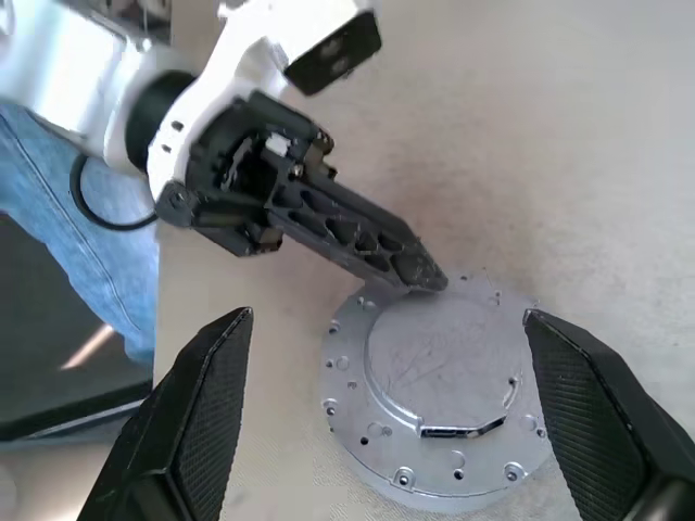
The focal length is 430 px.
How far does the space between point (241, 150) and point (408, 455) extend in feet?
0.405

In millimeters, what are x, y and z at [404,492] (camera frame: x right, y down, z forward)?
(22, 80, 149)

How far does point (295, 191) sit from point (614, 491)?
4.83 inches

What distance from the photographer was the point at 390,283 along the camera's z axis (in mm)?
173

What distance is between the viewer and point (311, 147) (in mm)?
155

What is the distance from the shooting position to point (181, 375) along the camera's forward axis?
74 mm

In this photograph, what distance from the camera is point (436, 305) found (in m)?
0.170

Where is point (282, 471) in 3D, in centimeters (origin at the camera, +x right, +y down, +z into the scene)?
(-2.4, 8.7, 17.6)

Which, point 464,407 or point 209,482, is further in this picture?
point 464,407

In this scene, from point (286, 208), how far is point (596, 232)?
17.6 centimetres

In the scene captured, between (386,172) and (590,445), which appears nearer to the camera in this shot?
(590,445)

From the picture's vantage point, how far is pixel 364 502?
17.0 cm

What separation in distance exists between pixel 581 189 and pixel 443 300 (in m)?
0.145

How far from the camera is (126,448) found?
63 mm

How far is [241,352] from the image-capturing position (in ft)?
0.302

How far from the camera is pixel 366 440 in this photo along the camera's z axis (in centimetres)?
15.2

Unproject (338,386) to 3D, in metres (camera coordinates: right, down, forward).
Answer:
(-0.001, 0.047, 0.161)

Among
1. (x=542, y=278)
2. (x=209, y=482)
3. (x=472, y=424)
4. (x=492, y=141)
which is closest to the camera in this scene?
(x=209, y=482)

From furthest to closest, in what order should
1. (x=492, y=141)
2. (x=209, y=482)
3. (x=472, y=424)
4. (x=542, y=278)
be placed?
(x=492, y=141) > (x=542, y=278) > (x=472, y=424) > (x=209, y=482)

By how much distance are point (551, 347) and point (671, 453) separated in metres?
0.031

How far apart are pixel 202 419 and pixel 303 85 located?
14.0 centimetres

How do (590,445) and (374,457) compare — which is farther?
(374,457)

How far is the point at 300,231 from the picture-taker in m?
0.160
